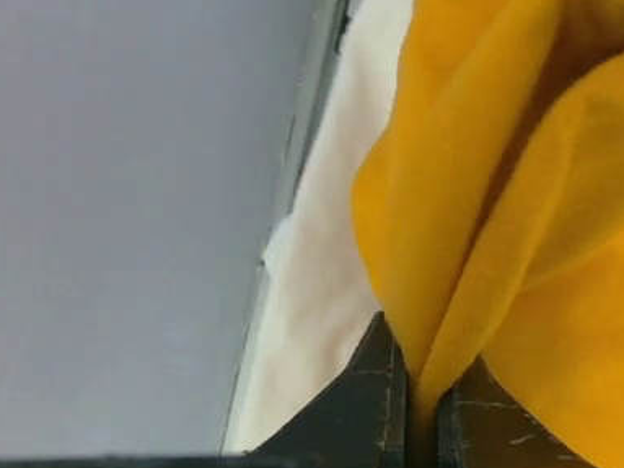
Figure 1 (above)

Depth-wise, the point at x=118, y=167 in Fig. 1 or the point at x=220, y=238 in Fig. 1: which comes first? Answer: The point at x=118, y=167 in Fig. 1 sits closer.
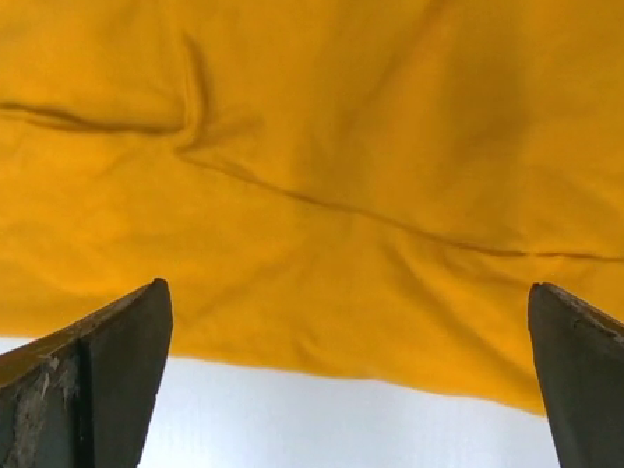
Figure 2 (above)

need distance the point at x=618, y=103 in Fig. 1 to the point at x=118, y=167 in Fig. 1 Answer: Just about 24.7 centimetres.
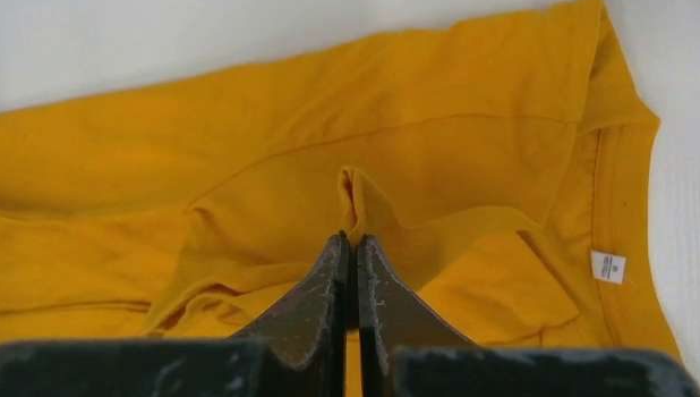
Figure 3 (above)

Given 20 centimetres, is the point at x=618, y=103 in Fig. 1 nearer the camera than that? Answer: yep
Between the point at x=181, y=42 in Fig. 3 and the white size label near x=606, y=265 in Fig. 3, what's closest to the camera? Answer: That's the white size label near x=606, y=265 in Fig. 3.
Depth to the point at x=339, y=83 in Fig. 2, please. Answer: Roughly 22.0 centimetres.
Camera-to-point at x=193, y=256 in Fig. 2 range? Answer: About 25.6 centimetres.
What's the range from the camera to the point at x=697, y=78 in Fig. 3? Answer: That's 23.9 centimetres.
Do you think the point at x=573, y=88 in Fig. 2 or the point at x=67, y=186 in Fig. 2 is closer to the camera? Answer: The nearer one is the point at x=573, y=88 in Fig. 2.
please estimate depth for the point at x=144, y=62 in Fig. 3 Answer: Looks like 30.5 centimetres.
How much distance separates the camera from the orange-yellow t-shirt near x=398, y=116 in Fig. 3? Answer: It's about 27.2 centimetres away.
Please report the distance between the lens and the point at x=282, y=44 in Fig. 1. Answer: Around 38.8 centimetres.
